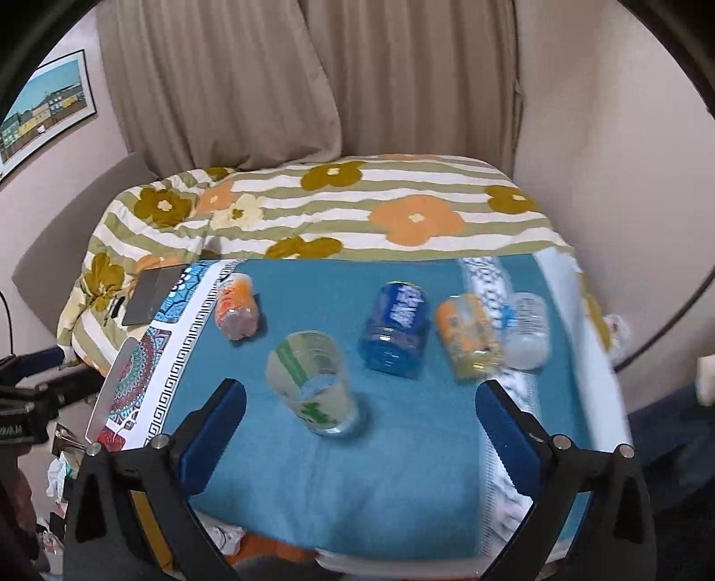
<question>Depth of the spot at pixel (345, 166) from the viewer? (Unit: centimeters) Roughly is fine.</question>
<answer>106 centimeters</answer>
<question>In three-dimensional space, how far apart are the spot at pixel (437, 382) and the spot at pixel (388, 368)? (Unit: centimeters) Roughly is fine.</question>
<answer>6 centimeters</answer>
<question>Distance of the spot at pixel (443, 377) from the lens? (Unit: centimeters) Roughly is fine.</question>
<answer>29 centimeters</answer>
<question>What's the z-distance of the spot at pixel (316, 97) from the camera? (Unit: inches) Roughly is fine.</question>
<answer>37 inches</answer>
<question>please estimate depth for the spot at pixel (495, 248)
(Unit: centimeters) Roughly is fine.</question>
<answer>67 centimeters</answer>
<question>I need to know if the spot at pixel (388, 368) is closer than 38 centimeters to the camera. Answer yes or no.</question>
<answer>yes</answer>
